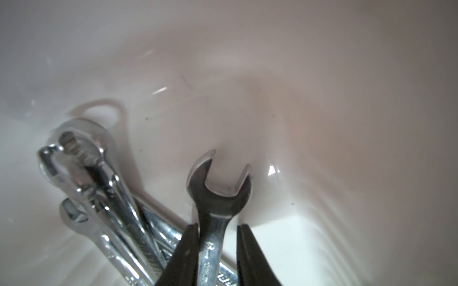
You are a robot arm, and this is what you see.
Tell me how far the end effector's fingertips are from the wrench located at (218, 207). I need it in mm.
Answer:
22
